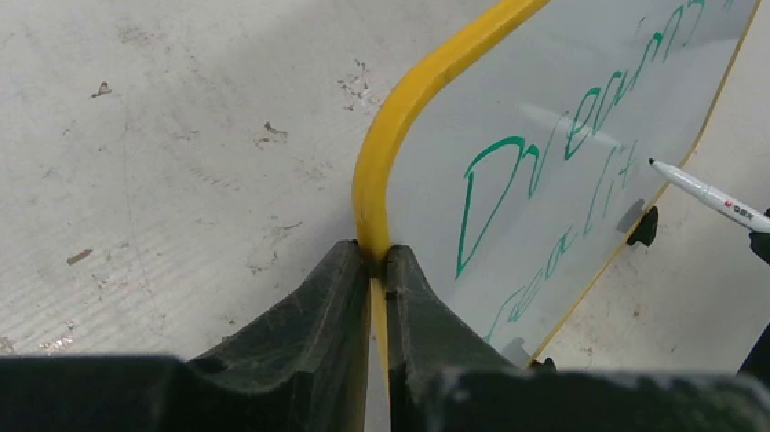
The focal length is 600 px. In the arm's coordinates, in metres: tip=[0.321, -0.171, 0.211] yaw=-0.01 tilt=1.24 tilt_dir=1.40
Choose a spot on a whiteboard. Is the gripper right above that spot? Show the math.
Whiteboard: pixel (507, 183)
Going straight down, the gripper lands at: (231, 323)
Offset right in the image ~ 0.049 m
Offset up in the image ~ 0.029 m
Image right, in the arm's axes = (cos(yaw), sin(yaw)) = (cos(-0.01), sin(-0.01)) = (1.000, -0.010)
Image up, in the arm's axes = (-sin(yaw), cos(yaw)) = (0.010, 1.000)
Move = offset right * image right + offset up * image up = 0.049 * (1.000, -0.010) + 0.029 * (0.010, 1.000) = (0.049, 0.029) m
New position = tip + move = (0.321, -0.171) + (0.049, 0.029) = (0.370, -0.142) m
Length of the move = sqrt(0.049**2 + 0.029**2) = 0.057 m
Lined up (within 0.02 m)? 0.057 >= 0.02, so no
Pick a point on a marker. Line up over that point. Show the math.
Marker: pixel (737, 207)
Going straight down, the gripper lands at: (231, 323)
Offset right in the image ~ 0.220 m
Offset up in the image ~ 0.057 m
Image right, in the arm's axes = (cos(yaw), sin(yaw)) = (cos(-0.01), sin(-0.01)) = (1.000, -0.010)
Image up, in the arm's axes = (-sin(yaw), cos(yaw)) = (0.010, 1.000)
Move = offset right * image right + offset up * image up = 0.220 * (1.000, -0.010) + 0.057 * (0.010, 1.000) = (0.221, 0.055) m
New position = tip + move = (0.321, -0.171) + (0.221, 0.055) = (0.542, -0.116) m
Length of the move = sqrt(0.221**2 + 0.055**2) = 0.228 m
Lined up to begin with (within 0.02 m)? 0.228 >= 0.02, so no
